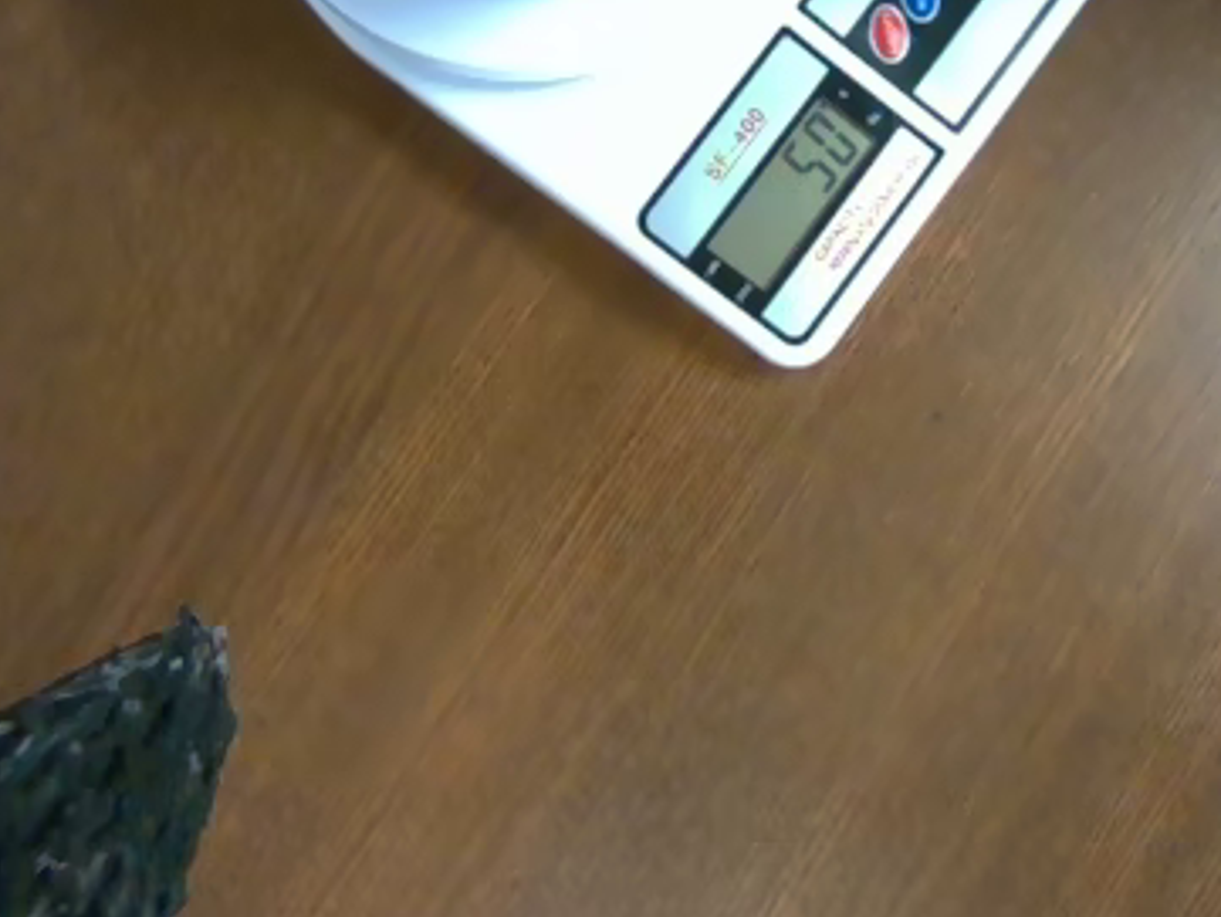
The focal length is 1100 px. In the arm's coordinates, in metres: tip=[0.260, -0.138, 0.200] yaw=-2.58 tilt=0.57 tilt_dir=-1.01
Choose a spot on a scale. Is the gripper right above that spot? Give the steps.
Scale: at (806, 45)
Where the gripper would land: (754, 527)
Gap right in the image ≈ 0.013 m
Gap up in the image ≈ 0.129 m
Image right, in the arm's axes = (cos(yaw), sin(yaw)) = (cos(-2.58), sin(-2.58)) = (-0.846, -0.533)
Image up, in the arm's axes = (-sin(yaw), cos(yaw)) = (0.533, -0.846)
Move = gap right · image right + gap up · image up = 0.013 · (-0.846, -0.533) + 0.129 · (0.533, -0.846) = (0.058, -0.116) m
Target = tip + move = (0.260, -0.138) + (0.058, -0.116) = (0.318, -0.254) m
Distance to move = √(0.058² + (-0.116)²) = 0.130 m
Lined up (within 0.02 m)? 0.130 ≥ 0.02, so no
